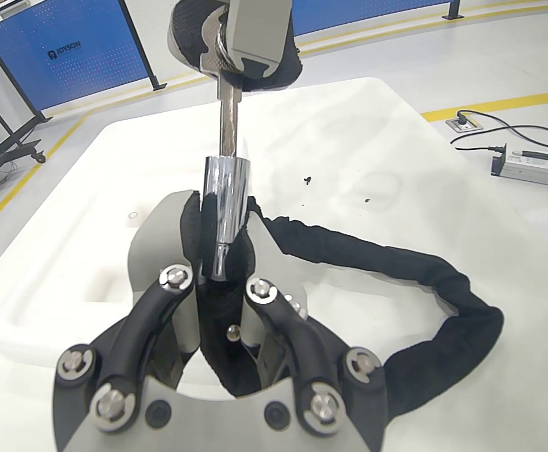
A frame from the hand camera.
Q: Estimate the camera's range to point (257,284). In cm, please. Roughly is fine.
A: 9 centimetres
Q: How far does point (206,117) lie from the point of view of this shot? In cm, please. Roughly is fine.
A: 54 centimetres
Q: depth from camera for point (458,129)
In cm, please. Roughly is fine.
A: 153 centimetres
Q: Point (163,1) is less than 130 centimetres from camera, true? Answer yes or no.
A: No
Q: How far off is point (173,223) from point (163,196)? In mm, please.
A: 232 millimetres
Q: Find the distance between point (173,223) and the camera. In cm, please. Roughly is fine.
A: 10 centimetres
